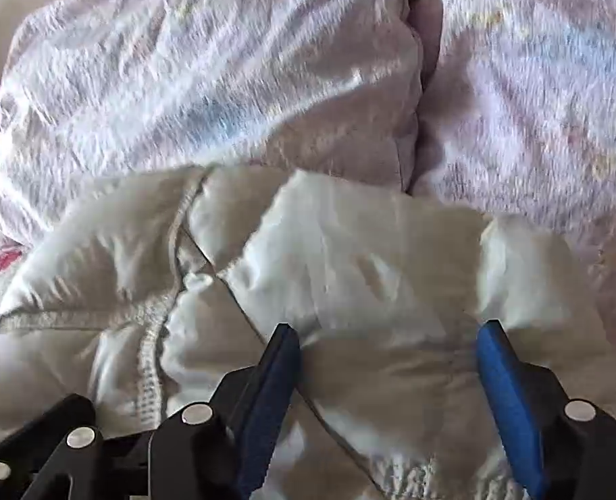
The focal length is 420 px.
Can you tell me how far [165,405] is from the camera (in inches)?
4.65

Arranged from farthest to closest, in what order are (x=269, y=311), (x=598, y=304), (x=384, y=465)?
(x=598, y=304), (x=269, y=311), (x=384, y=465)

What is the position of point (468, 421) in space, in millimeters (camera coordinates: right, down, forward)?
(42, 48, 101)

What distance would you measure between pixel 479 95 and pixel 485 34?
4.2 cm

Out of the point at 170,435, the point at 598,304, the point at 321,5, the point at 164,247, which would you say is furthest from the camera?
the point at 321,5

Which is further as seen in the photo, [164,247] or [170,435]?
[164,247]

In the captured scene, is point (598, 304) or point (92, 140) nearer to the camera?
point (598, 304)

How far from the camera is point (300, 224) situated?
140 millimetres

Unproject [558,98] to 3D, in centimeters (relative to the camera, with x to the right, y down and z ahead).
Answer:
(14.7, -9.1, 20.4)

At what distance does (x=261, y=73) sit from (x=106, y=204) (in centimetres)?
14.1

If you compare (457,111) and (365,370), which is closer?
(365,370)

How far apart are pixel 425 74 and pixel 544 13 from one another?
0.308ft

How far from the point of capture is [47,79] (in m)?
0.385

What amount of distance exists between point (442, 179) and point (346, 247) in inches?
6.18

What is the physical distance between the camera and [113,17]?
0.333 metres

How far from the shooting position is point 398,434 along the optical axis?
0.103 meters

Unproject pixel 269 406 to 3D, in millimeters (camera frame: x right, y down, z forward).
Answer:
(-10, 37, 93)

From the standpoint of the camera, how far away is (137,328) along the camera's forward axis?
0.451 ft

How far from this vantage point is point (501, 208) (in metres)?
0.239

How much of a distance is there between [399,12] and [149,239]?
209mm

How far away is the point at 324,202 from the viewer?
0.143 m

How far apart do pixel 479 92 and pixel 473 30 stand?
0.042 m

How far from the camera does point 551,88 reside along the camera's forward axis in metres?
0.207
